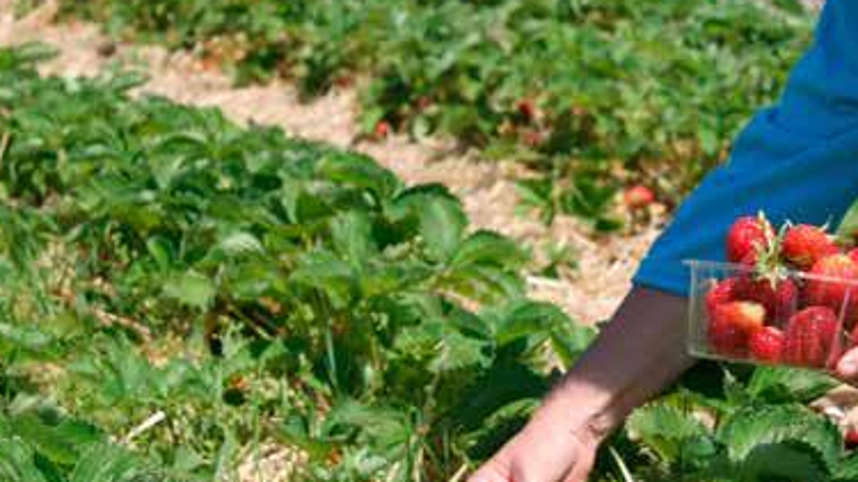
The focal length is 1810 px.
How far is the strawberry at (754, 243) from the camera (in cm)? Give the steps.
Endpoints: (750, 215), (751, 265)
Real size ≈ 6.2 cm
Size in pixels = sqrt((751 - 750)^2 + (265 - 215)^2) = 50 px
Distance = focal length * real size / size in pixels = 1810 * 6.2 / 50 = 224.4 cm
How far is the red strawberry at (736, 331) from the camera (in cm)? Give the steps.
Endpoints: (707, 325), (763, 325)
Real size ≈ 6.7 cm
Size in pixels = 763 - 707 = 56 px
Distance = focal length * real size / size in pixels = 1810 * 6.7 / 56 = 216.6 cm
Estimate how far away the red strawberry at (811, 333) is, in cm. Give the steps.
Endpoints: (813, 305), (813, 368)
Real size ≈ 7.5 cm
Size in pixels = 368 - 305 = 63 px
Distance = focal length * real size / size in pixels = 1810 * 7.5 / 63 = 215.5 cm
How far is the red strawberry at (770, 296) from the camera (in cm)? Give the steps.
Endpoints: (736, 297), (797, 297)
Real size ≈ 7.3 cm
Size in pixels = 797 - 736 = 61 px
Distance = focal length * real size / size in pixels = 1810 * 7.3 / 61 = 216.6 cm
